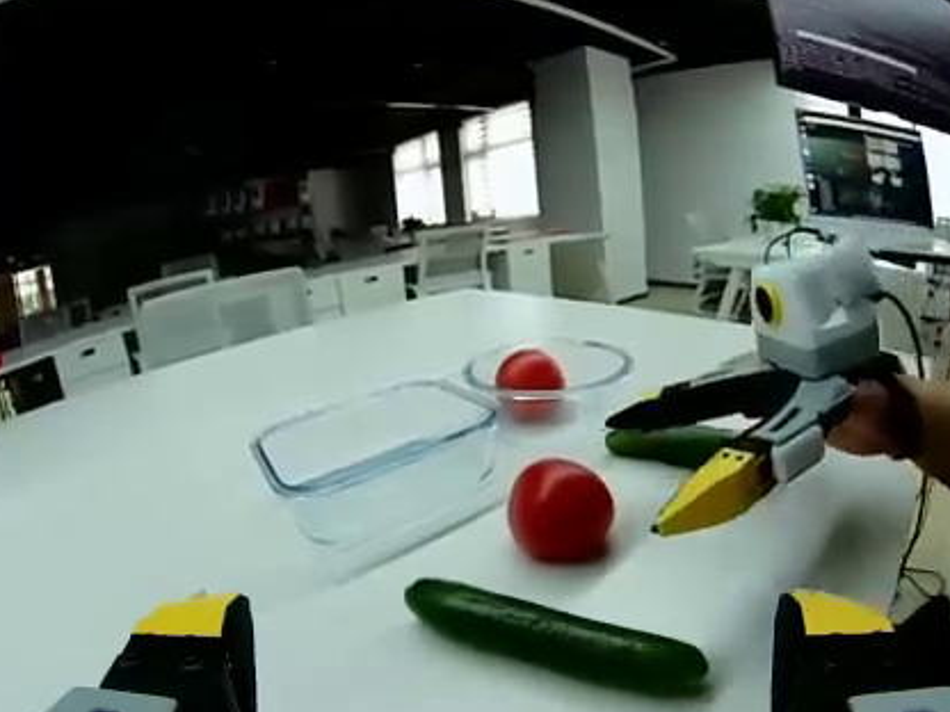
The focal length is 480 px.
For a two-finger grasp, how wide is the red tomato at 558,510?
about 6.6 cm
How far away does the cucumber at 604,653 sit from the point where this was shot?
about 19.1 cm
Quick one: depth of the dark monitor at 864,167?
about 71.0 cm
